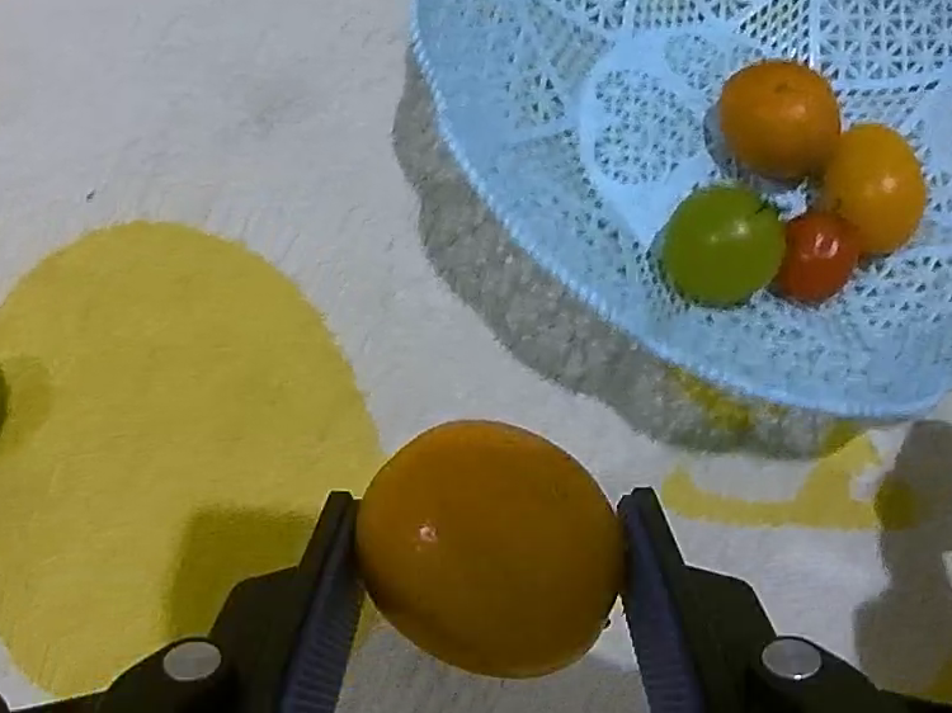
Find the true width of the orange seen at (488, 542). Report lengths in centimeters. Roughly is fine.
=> 4
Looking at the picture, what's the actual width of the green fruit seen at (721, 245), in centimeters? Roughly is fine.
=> 3
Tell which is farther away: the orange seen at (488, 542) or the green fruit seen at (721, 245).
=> green fruit
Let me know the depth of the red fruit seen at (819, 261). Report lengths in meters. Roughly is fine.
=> 0.21
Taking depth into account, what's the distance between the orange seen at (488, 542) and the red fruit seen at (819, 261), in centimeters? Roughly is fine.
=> 15
